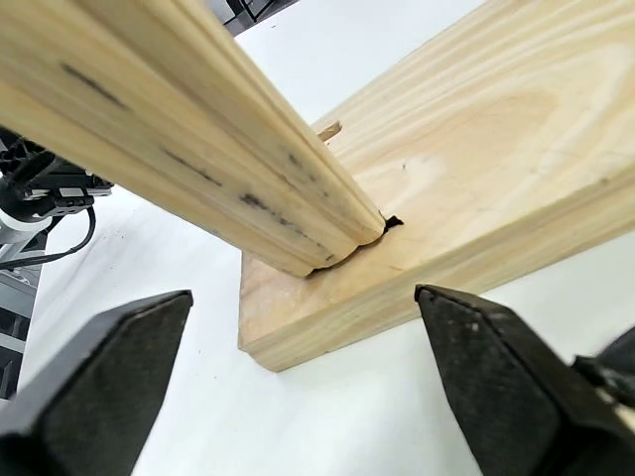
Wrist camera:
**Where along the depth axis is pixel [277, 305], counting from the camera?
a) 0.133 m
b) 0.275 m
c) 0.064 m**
a

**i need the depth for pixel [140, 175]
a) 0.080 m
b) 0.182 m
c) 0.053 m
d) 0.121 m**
a

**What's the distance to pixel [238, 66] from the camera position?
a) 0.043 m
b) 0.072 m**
b

